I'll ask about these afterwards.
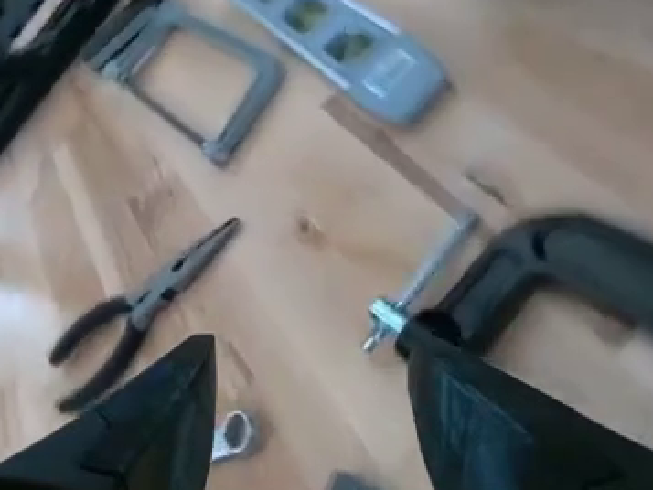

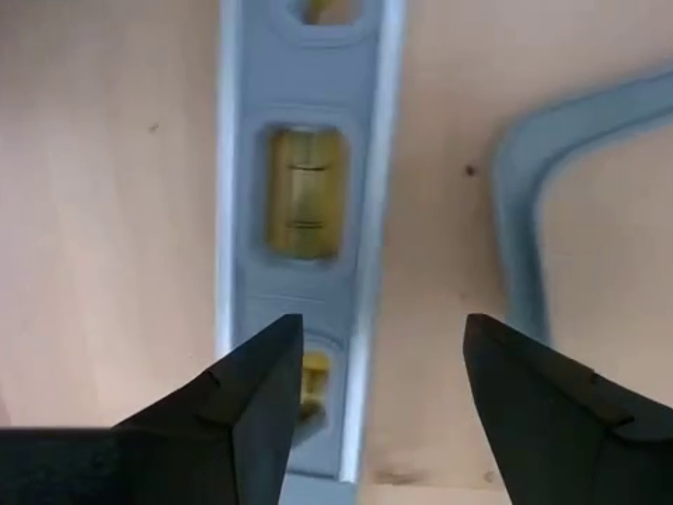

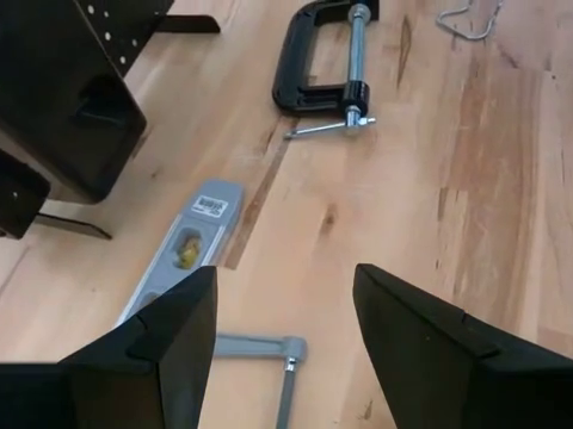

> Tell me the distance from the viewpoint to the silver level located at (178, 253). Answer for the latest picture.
26.3 centimeters
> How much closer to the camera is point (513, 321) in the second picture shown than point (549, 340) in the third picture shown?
10.2 centimeters
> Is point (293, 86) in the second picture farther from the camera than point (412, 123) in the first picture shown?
no
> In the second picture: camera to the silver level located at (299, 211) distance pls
11.2 centimeters
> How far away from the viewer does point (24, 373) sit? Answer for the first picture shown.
39.1 centimeters
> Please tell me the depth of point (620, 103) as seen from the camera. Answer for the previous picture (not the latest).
9.9 centimeters
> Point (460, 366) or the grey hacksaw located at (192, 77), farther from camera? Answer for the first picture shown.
the grey hacksaw located at (192, 77)
